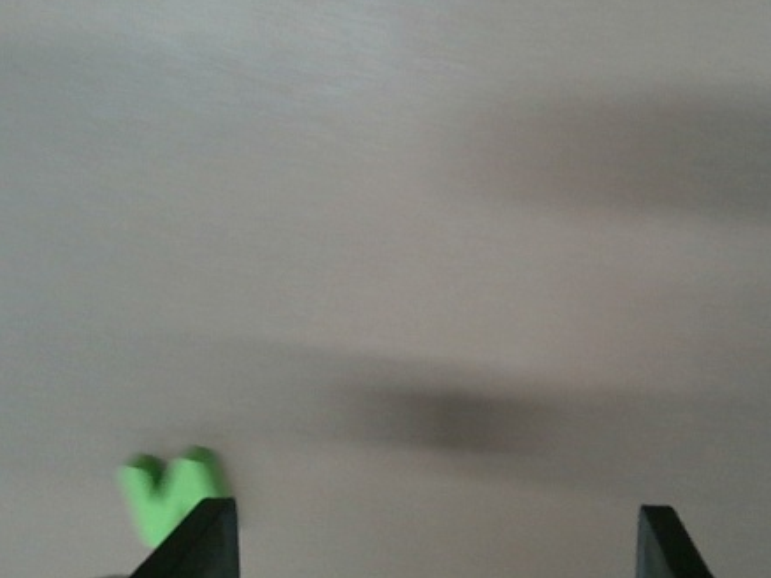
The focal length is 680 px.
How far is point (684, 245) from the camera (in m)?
0.19
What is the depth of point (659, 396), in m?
0.21
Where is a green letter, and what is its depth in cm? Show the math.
Pixel: (160, 487)
Endpoints: (129, 507), (223, 472)
Size in pixels = √((223 − 129)² + (507 − 472)²) = 100 px
True size ≈ 3.4 cm
Depth = focal length × true size ÷ size in pixels = 680 × 3.4 ÷ 100 = 23.1 cm
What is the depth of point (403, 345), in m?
0.21
